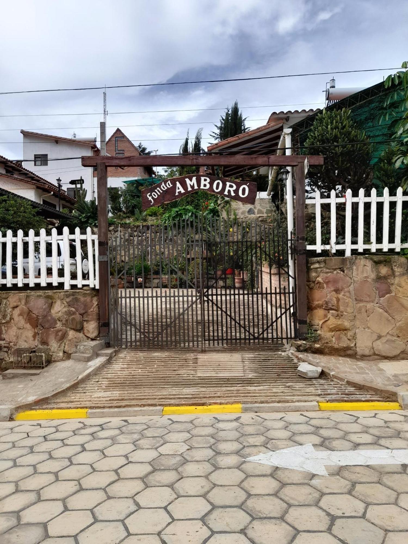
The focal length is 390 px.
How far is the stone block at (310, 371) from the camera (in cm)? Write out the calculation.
Endpoints: (297, 367), (320, 375)
Real size ≈ 35.3 cm
Size in pixels = sqrt((320 - 297)^2 + (375 - 367)^2) = 24 px
Distance from the camera = focal length * real size / size in pixels = 390 * 35.3 / 24 = 573.6 cm
